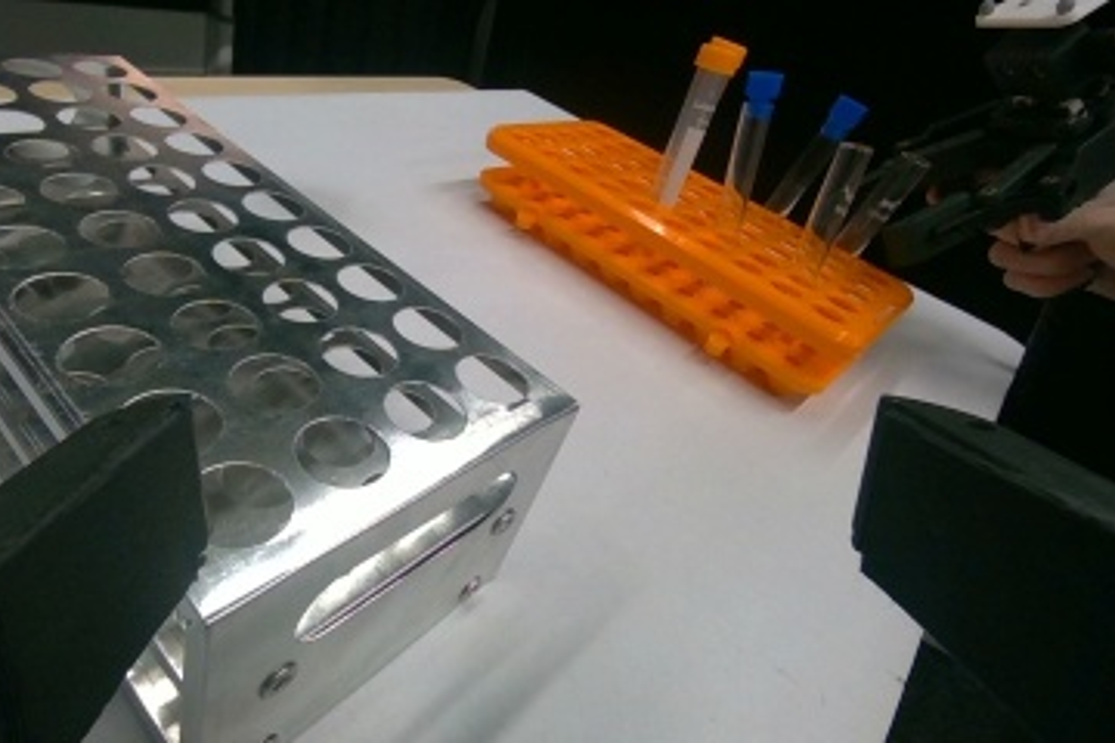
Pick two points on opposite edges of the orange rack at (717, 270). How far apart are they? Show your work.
Real size ≈ 22.0 cm
Edge pixels: (505, 159), (863, 351)
Size in the image = √((863 - 505)² + (351 - 159)²) = 406 px
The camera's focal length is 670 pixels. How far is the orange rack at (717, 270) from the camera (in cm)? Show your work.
Distance = focal length · real size / size in the image = 670 · 22.0 / 406 = 36.3 cm
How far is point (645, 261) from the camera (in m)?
0.37
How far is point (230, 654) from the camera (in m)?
0.11
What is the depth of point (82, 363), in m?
0.13
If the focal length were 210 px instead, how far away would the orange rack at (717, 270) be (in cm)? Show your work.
Distance = focal length · real size / size in the image = 210 · 22.0 / 406 = 11.4 cm
